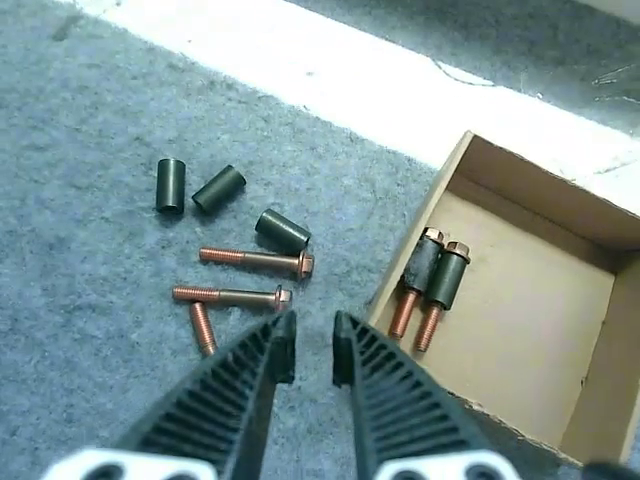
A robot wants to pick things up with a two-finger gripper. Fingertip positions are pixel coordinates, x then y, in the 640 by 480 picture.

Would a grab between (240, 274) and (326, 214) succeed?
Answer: No

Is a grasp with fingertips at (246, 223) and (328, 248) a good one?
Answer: Yes

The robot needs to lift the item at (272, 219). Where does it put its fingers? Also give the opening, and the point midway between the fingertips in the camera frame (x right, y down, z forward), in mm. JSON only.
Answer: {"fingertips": [[239, 216], [329, 285]], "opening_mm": 76, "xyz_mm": [-32, 6, 299]}

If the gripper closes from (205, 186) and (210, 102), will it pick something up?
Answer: No

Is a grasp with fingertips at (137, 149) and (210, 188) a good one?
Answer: No

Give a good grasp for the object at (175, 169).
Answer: [[171, 235], [177, 147]]

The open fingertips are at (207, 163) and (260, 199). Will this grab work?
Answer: Yes

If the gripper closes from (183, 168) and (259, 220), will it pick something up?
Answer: No

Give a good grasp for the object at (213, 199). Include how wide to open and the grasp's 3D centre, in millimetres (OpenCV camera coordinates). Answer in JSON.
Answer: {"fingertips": [[205, 180], [238, 206]], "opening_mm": 30, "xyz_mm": [-75, -32, 308]}

